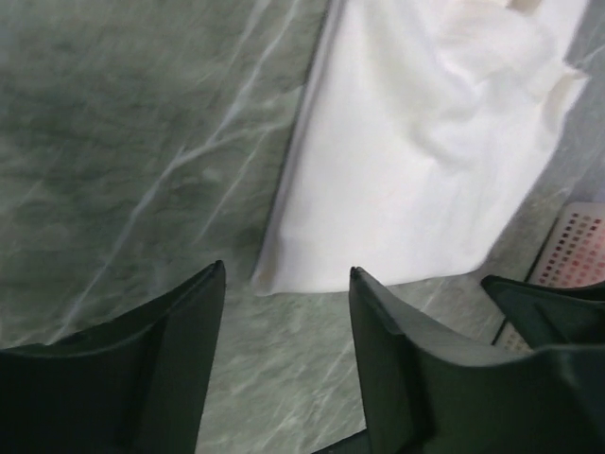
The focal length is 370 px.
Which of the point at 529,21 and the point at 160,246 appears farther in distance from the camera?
the point at 529,21

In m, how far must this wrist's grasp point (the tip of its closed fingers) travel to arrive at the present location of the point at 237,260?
0.04

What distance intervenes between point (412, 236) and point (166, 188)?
0.18 m

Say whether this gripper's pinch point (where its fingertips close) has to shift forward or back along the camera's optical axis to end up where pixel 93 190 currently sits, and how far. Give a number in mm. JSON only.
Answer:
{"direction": "back", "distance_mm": 20}

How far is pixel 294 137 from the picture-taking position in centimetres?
17.7

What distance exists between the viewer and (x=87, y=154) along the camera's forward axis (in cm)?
12.4

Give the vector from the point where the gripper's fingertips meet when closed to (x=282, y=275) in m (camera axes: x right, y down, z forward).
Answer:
(-0.005, 0.008, 0.055)

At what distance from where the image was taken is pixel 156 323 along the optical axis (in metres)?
0.09

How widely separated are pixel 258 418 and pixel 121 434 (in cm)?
20.0

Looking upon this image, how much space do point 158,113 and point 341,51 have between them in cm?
9.1

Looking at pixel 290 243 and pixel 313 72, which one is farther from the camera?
pixel 290 243

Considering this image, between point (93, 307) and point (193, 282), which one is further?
point (93, 307)

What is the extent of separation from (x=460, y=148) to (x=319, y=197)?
0.12 meters

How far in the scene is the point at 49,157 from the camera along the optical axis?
118mm

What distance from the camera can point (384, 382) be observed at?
87mm

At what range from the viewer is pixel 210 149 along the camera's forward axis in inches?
6.00

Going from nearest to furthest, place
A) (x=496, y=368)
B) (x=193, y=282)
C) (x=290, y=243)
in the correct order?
(x=496, y=368), (x=193, y=282), (x=290, y=243)

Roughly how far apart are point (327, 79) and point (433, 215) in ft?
0.47

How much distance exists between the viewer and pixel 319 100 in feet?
0.58

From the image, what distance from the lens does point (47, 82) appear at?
4.34 inches

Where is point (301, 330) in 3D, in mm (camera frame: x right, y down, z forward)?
(0, 66, 241)

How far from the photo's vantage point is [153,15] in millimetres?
121

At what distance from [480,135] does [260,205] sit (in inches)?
6.94

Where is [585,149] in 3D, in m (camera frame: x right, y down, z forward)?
(0.391, -0.109, 0.503)

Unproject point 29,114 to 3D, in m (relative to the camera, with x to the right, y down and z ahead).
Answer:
(-0.082, -0.035, 0.110)

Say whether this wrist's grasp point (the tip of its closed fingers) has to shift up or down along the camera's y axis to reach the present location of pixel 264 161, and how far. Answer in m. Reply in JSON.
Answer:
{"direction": "up", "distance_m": 0.049}

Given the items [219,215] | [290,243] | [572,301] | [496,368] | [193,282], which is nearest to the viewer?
[496,368]
